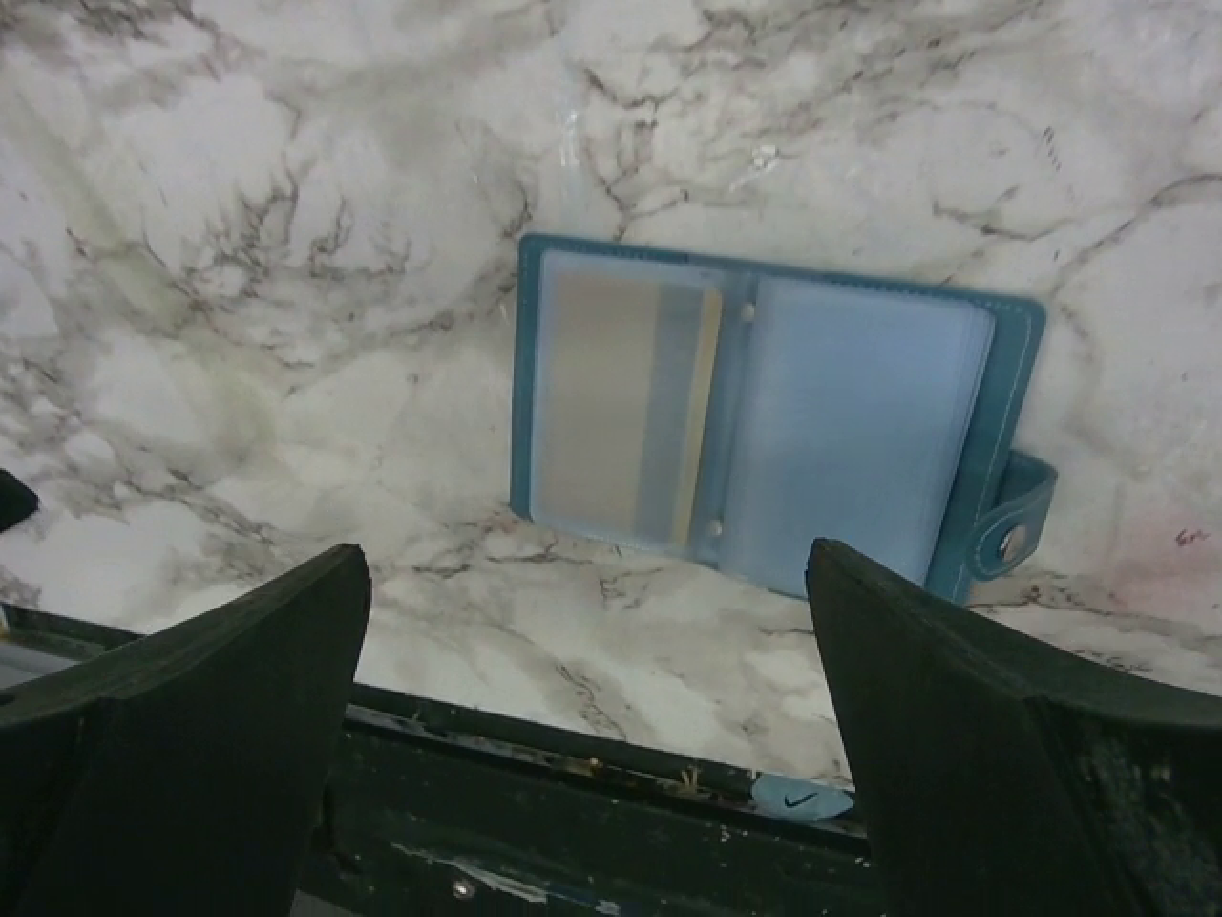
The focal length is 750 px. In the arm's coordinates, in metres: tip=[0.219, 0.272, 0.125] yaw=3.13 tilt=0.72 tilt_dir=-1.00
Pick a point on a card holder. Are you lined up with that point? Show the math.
Card holder: at (722, 411)
Spot straight below the gripper: (735, 443)
Gap right in the image ≈ -0.004 m
Gap up in the image ≈ 0.010 m
Image right, in the arm's axes = (cos(yaw), sin(yaw)) = (cos(3.13), sin(3.13)) = (-1.000, 0.012)
Image up, in the arm's axes = (-sin(yaw), cos(yaw)) = (-0.012, -1.000)
Move = gap right * image right + gap up * image up = -0.004 * (-1.000, 0.012) + 0.010 * (-0.012, -1.000) = (0.004, -0.010) m
Target = tip + move = (0.219, 0.272) + (0.004, -0.010) = (0.223, 0.262) m
Length of the move = sqrt(0.004^2 + (-0.010)^2) = 0.011 m
Lined up (within 0.02 m)? 0.011 < 0.02, so yes
